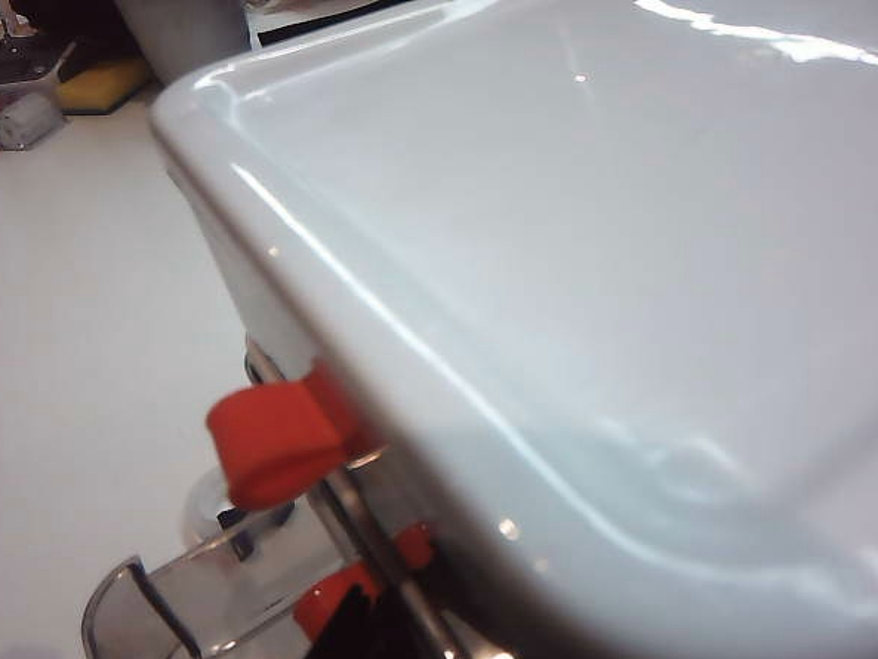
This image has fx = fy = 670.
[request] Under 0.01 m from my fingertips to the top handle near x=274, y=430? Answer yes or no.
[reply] No.
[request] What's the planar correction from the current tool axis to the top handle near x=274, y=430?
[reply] Left 0.013 m, then up 0.027 m.
